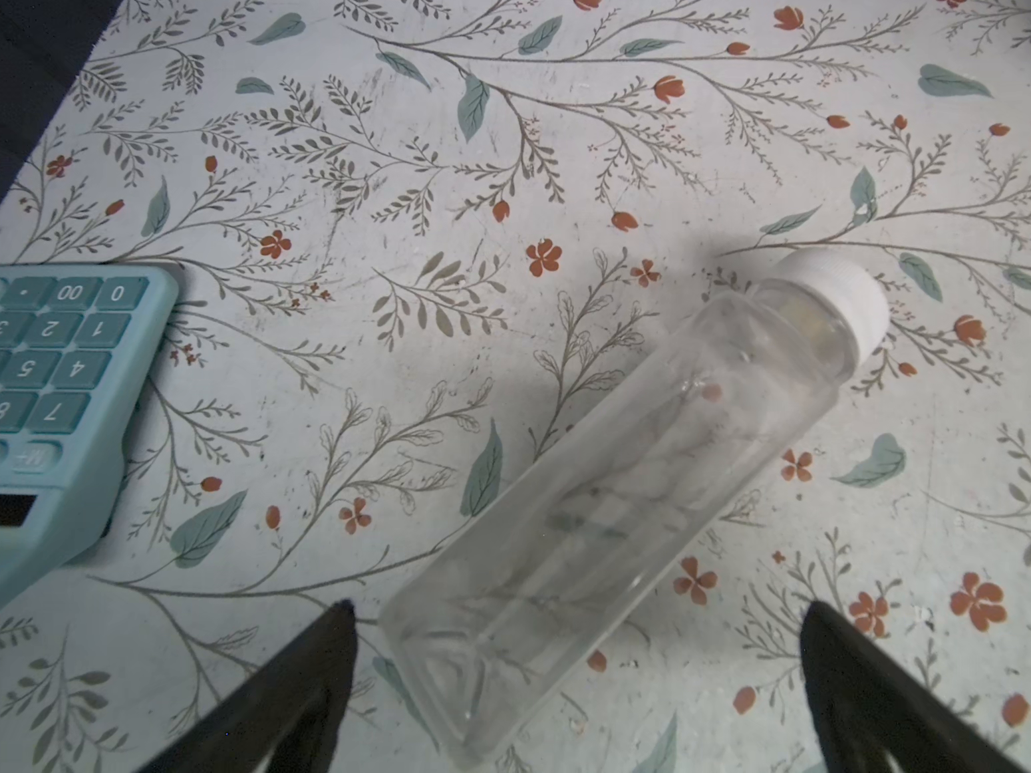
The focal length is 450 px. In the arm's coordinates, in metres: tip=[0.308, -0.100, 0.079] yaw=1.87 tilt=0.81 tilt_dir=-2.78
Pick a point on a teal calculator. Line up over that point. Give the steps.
Teal calculator: pixel (50, 336)
Spot straight below the gripper: (573, 630)
Gap right in the image ≈ -0.215 m
Gap up in the image ≈ 0.094 m
Image right, in the arm's axes = (cos(yaw), sin(yaw)) = (cos(1.87), sin(1.87)) = (-0.295, 0.956)
Image up, in the arm's axes = (-sin(yaw), cos(yaw)) = (-0.956, -0.295)
Move = gap right × image right + gap up × image up = -0.215 × (-0.295, 0.956) + 0.094 × (-0.956, -0.295) = (-0.026, -0.233) m
New position = tip + move = (0.308, -0.100) + (-0.026, -0.233) = (0.282, -0.333) m
Length of the move = √((-0.026)² + (-0.233)²) = 0.234 m
Lined up already (within 0.02 m)? 0.234 ≥ 0.02, so no
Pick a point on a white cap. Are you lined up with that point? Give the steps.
White cap: pixel (825, 272)
Spot straight below the gripper: (573, 630)
Gap right in the image ≈ 0.073 m
Gap up in the image ≈ 0.085 m
Image right, in the arm's axes = (cos(yaw), sin(yaw)) = (cos(1.87), sin(1.87)) = (-0.295, 0.956)
Image up, in the arm's axes = (-sin(yaw), cos(yaw)) = (-0.956, -0.295)
Move = gap right × image right + gap up × image up = 0.073 × (-0.295, 0.956) + 0.085 × (-0.956, -0.295) = (-0.103, 0.045) m
New position = tip + move = (0.308, -0.100) + (-0.103, 0.045) = (0.205, -0.055) m
Length of the move = √((-0.103)² + 0.045²) = 0.112 m
Lined up (within 0.02 m)? 0.112 ≥ 0.02, so no
